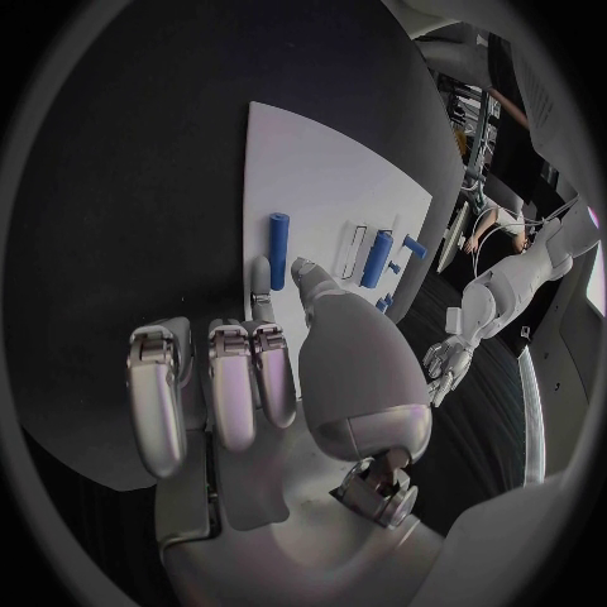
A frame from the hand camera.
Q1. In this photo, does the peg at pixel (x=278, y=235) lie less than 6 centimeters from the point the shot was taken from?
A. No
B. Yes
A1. A. No

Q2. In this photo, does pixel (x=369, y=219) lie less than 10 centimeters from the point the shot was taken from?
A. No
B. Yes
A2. A. No

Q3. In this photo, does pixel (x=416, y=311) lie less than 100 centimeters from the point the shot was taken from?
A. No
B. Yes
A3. A. No

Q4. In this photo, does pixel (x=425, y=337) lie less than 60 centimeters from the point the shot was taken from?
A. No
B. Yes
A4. A. No

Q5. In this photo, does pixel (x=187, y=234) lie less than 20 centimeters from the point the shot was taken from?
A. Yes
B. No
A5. A. Yes

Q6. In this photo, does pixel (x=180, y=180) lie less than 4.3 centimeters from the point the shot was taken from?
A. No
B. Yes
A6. A. No

